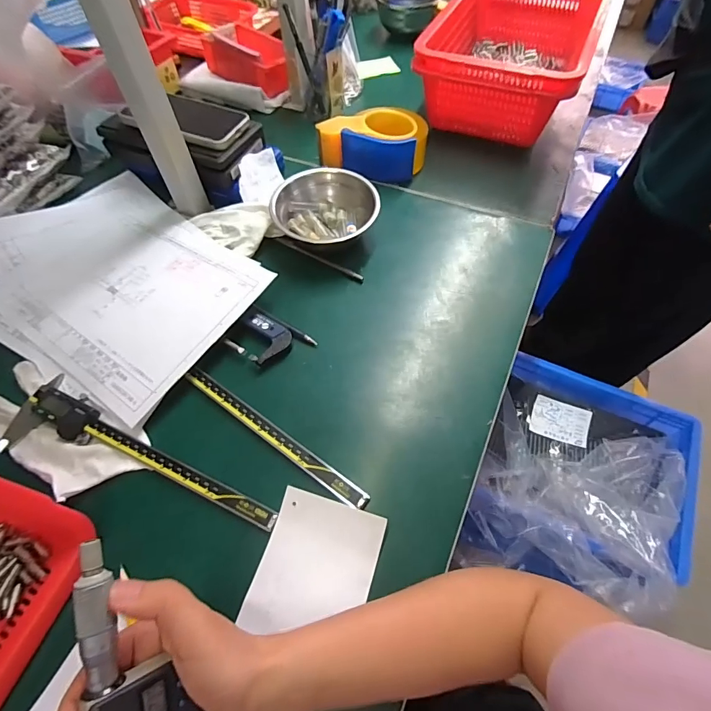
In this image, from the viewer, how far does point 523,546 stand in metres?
0.601

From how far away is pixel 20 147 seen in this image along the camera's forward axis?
1.738ft

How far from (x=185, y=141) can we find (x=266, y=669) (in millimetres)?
517

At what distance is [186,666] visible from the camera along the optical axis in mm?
211

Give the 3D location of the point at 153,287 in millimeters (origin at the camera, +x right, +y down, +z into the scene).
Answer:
(-227, -76, 472)

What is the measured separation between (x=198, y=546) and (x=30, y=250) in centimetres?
43.4

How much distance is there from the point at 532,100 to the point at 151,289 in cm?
53.4

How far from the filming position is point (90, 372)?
42.2 cm

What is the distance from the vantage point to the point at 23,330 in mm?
457

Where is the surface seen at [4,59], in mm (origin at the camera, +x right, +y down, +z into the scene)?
(-452, -382, 552)

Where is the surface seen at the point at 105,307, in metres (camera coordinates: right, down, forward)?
(-0.274, -0.052, 0.461)

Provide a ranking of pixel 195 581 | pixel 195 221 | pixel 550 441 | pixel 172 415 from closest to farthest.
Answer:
pixel 195 581 < pixel 172 415 < pixel 195 221 < pixel 550 441

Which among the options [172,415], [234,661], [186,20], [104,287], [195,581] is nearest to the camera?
[234,661]

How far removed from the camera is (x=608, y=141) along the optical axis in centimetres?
156.0

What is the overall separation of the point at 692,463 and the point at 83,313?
91.5 centimetres

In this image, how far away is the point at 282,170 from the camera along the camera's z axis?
0.592m

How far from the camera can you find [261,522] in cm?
34.7

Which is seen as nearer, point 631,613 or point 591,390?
point 631,613

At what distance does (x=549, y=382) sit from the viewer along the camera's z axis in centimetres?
79.6

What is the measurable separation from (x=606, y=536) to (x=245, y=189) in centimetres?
66.5

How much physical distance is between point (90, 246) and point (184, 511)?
14.52 inches

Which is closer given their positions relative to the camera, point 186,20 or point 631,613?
point 631,613

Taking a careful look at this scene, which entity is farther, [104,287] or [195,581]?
[104,287]
